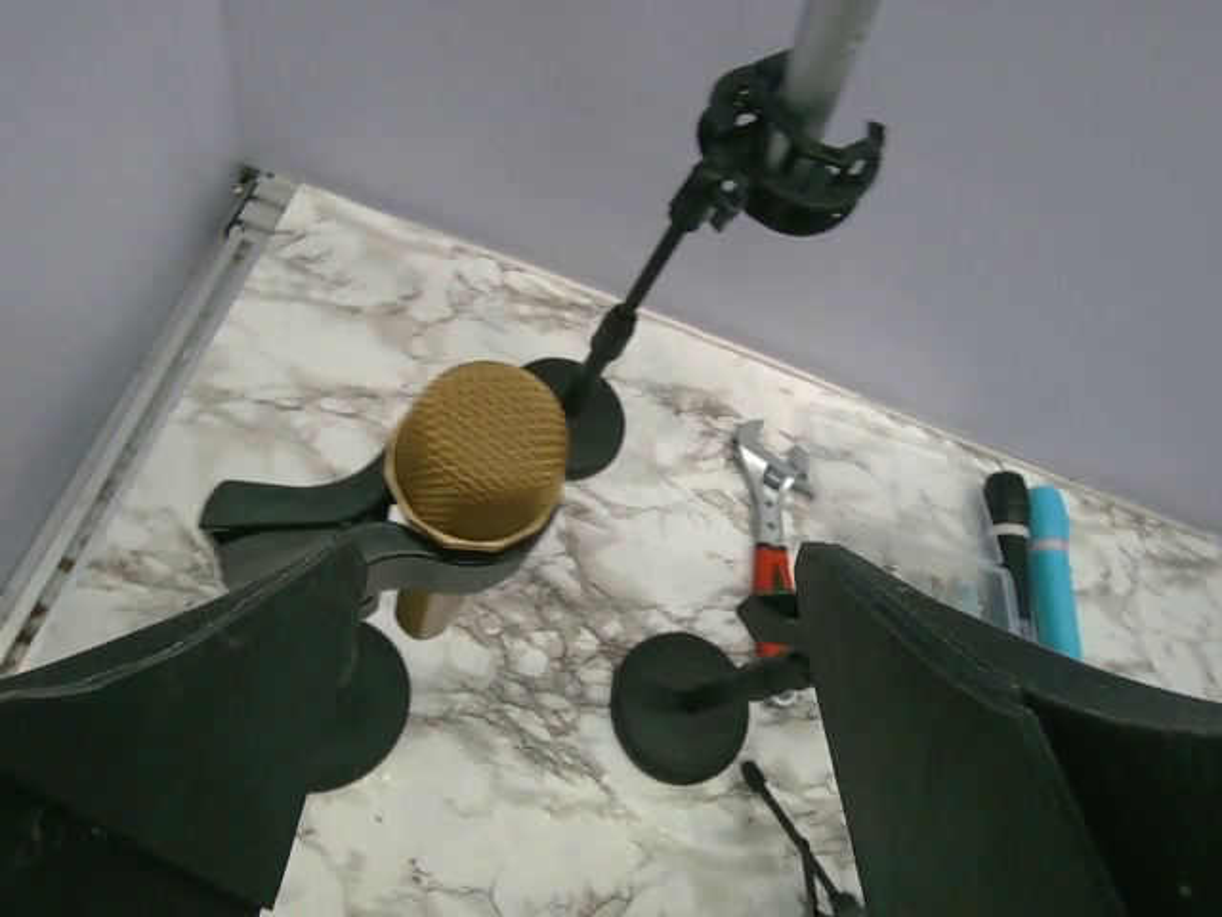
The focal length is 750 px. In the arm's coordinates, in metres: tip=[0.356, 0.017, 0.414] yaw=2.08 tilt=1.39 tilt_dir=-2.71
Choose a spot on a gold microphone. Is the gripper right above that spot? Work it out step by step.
Gold microphone: pixel (478, 453)
Where the gripper would land: (378, 776)
Gap right in the image ≈ -0.017 m (measured parallel to the ground, though from here the point appears right of the landing spot)
Gap up in the image ≈ 0.038 m
Image right, in the arm's axes = (cos(yaw), sin(yaw)) = (cos(2.08), sin(2.08)) = (-0.487, 0.873)
Image up, in the arm's axes = (-sin(yaw), cos(yaw)) = (-0.873, -0.487)
Move = gap right · image right + gap up · image up = -0.017 · (-0.487, 0.873) + 0.038 · (-0.873, -0.487) = (-0.025, -0.033) m
Goal = tip + move = (0.356, 0.017) + (-0.025, -0.033) = (0.331, -0.016) m
Distance to move = √((-0.025)² + (-0.033)²) = 0.041 m
Lined up (within 0.02 m)? 0.041 ≥ 0.02, so no
